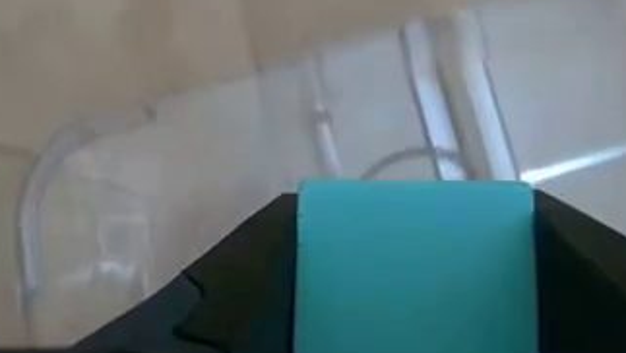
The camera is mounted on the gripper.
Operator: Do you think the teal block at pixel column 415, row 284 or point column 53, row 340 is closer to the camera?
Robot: the teal block at pixel column 415, row 284
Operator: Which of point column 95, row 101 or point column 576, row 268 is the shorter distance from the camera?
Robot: point column 576, row 268
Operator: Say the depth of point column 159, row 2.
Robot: 17.5 centimeters
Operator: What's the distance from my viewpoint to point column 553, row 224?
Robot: 9.0 centimeters
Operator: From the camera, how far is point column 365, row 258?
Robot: 9.1 centimeters
